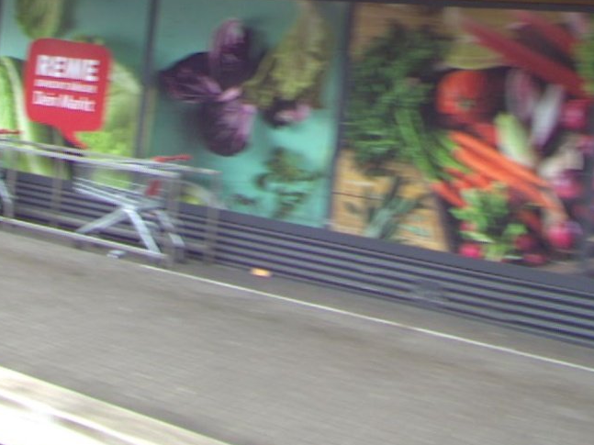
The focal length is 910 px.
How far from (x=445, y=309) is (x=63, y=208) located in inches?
167

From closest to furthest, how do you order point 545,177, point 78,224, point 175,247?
1. point 545,177
2. point 175,247
3. point 78,224

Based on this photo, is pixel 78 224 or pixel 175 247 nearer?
pixel 175 247

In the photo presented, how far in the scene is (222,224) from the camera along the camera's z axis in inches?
353

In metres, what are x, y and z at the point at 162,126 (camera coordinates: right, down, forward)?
(-1.39, -0.95, 9.24)

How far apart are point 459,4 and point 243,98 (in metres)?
2.20

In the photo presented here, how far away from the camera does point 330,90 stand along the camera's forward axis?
333 inches

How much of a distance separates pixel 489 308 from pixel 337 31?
2.70 metres

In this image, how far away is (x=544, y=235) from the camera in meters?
7.79

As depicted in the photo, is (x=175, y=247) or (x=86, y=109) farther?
(x=86, y=109)

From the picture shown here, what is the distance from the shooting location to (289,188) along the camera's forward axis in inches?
343

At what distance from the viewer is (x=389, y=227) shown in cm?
833

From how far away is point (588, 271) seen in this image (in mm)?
7638

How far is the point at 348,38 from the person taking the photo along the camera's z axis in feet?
27.5

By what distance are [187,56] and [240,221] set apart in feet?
5.66

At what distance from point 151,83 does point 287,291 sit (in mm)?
2554

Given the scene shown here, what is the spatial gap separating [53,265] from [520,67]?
4.27 metres

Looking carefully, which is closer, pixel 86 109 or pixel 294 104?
pixel 294 104

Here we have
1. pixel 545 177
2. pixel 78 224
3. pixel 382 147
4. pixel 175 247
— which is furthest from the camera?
pixel 78 224

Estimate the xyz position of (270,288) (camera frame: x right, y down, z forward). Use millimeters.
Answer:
(-258, 567, 8358)

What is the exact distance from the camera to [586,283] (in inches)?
302

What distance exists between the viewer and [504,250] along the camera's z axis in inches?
312

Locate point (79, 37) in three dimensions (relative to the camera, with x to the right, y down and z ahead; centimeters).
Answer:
(-239, -195, 963)
